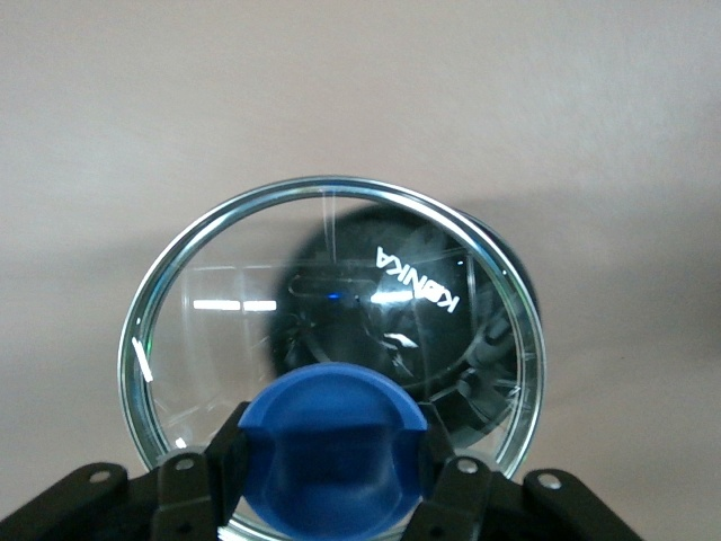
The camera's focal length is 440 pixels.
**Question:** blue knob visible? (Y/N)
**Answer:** Y

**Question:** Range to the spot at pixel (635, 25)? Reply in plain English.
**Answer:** Its depth is about 305 mm.

